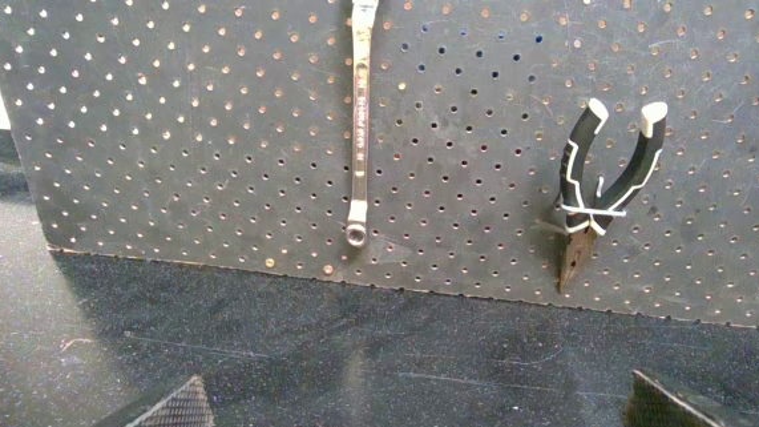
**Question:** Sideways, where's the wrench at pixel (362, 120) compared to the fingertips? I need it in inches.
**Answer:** Left 1.9 inches

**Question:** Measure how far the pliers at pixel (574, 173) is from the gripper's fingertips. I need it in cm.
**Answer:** 23.6 centimeters

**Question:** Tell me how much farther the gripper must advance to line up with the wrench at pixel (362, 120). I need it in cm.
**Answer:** 24.8 centimeters

